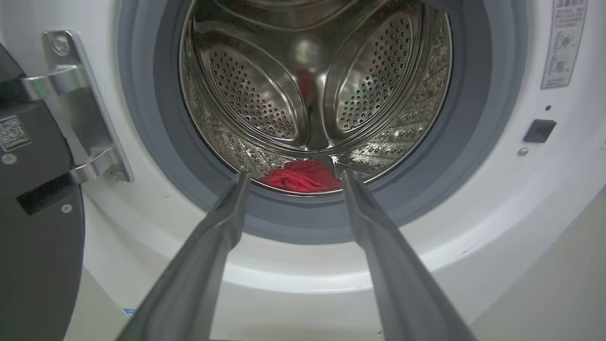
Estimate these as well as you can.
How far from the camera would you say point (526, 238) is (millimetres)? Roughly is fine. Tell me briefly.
Looks like 264 mm.
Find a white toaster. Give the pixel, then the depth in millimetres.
This image doesn't seem to have a white toaster in it.
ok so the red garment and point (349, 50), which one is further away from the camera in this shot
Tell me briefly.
The farther one is point (349, 50).
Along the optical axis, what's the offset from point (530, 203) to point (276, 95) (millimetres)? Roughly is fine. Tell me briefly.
353 mm more distance.
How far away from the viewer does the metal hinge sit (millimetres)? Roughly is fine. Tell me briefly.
Estimated at 197 mm.
